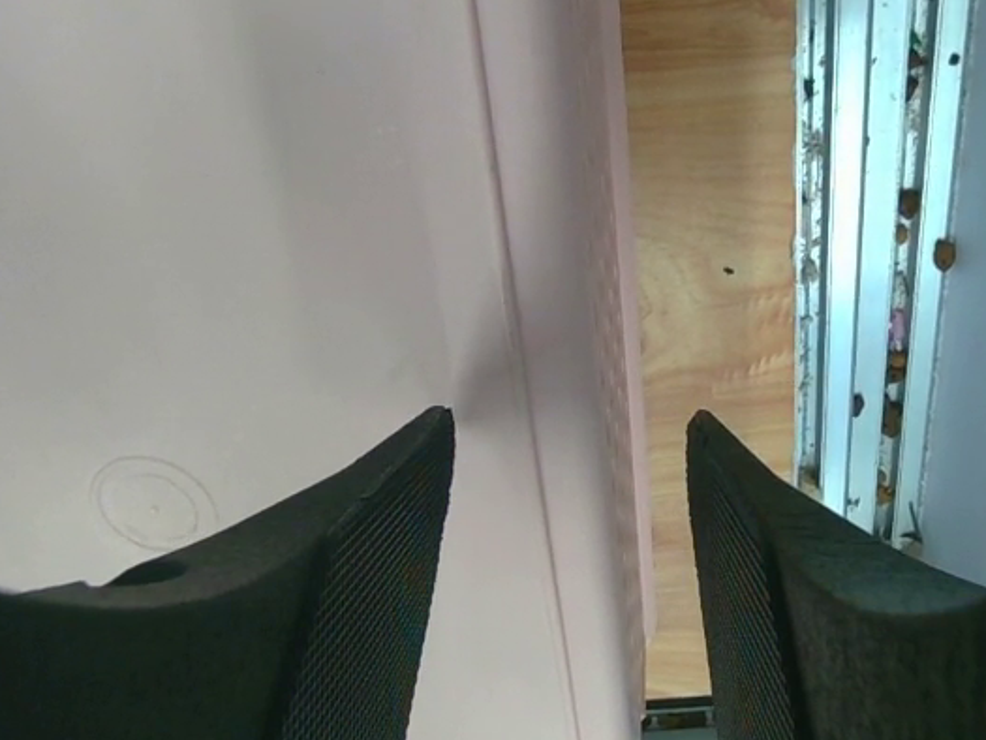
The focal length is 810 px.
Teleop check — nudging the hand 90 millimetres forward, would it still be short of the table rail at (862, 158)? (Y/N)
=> Y
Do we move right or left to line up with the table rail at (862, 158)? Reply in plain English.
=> The side of the gripper that the table rail at (862, 158) is on is the right.
